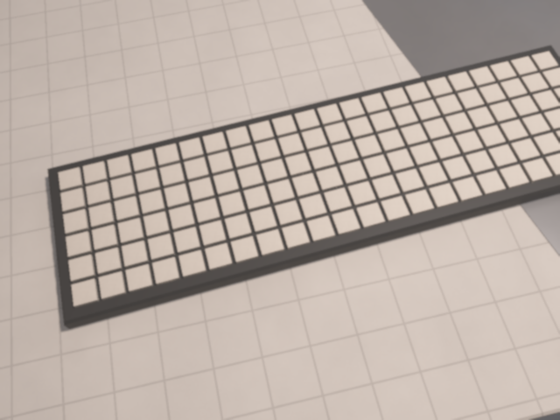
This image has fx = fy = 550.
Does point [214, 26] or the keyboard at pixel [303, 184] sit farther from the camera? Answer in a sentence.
Point [214, 26] is further.
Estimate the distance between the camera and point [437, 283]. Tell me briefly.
Roughly 39.7 centimetres from the viewpoint.
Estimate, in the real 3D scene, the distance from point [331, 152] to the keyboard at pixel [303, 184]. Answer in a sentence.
They're about 3.7 centimetres apart.
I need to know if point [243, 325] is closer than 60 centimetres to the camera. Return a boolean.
True
